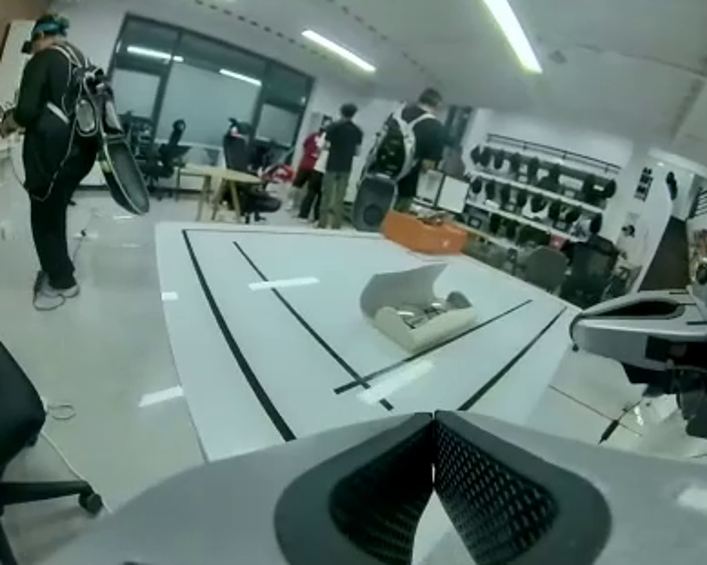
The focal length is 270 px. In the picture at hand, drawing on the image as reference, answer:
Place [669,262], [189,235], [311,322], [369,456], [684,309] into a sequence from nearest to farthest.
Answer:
1. [369,456]
2. [684,309]
3. [311,322]
4. [189,235]
5. [669,262]

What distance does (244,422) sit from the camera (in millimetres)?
178

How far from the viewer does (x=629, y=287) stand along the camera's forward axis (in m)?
3.292

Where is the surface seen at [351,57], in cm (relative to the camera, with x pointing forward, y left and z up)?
(329.7, 21.1, 317.1)

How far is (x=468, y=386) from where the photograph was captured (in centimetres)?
25.0

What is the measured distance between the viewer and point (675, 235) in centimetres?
263.6

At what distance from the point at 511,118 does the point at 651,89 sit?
2.382m

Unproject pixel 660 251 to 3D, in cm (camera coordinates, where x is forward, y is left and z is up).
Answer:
(287.0, -530.6, 52.7)

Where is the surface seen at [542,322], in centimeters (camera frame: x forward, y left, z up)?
(44.5, -36.1, -8.3)

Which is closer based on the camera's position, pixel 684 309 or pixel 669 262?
pixel 684 309

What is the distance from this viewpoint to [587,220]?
7.574 ft

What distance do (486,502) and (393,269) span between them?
1.635 feet

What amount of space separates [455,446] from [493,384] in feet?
0.714

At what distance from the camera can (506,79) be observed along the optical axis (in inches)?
111.87

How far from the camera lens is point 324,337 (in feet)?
0.952

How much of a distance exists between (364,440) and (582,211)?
11.683 ft

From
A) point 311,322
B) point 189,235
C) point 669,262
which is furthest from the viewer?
point 669,262

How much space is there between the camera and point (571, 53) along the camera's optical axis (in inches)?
65.04

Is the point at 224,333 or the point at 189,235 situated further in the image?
the point at 189,235

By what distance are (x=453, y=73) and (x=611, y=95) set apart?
2.360 m

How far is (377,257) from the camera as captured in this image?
0.606 meters

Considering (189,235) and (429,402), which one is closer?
(429,402)

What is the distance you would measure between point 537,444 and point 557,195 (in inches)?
140.23
